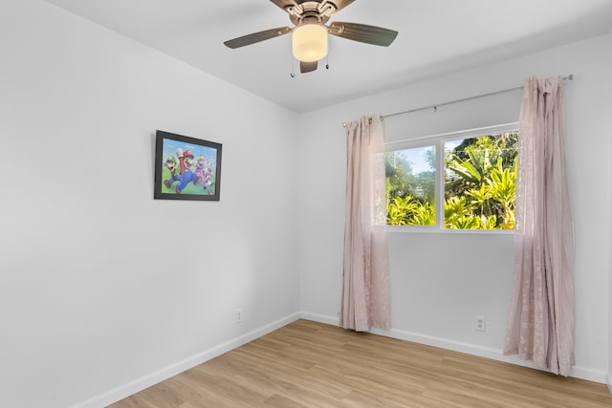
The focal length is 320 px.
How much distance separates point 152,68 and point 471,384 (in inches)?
132

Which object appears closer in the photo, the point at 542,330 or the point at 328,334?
the point at 542,330

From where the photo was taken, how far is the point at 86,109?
2.06 m

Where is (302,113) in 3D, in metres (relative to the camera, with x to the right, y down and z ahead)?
(-0.04, -1.14, 3.99)

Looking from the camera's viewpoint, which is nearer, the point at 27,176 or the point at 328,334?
the point at 27,176

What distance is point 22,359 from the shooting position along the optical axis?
177cm

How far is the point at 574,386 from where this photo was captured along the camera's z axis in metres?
2.26

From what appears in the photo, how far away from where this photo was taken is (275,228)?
362cm

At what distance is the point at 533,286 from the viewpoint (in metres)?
2.46

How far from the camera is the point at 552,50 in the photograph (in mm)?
2494

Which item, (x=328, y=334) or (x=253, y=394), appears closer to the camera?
(x=253, y=394)

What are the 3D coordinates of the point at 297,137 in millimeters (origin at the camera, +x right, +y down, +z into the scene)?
(-102, -842, 4004)

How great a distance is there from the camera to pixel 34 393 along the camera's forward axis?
1800 millimetres

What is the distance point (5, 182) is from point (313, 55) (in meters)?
1.81

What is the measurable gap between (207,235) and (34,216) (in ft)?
4.06

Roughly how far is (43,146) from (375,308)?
3.02 meters

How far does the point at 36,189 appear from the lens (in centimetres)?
185

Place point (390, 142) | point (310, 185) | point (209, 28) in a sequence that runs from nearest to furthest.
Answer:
point (209, 28), point (390, 142), point (310, 185)

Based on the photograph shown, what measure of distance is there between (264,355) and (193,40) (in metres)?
2.65

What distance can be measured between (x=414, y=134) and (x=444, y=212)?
2.69ft

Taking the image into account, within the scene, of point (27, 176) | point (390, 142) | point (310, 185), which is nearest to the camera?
point (27, 176)

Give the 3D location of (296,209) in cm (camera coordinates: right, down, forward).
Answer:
(-11, 7, 395)

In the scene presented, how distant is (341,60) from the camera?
2.65m
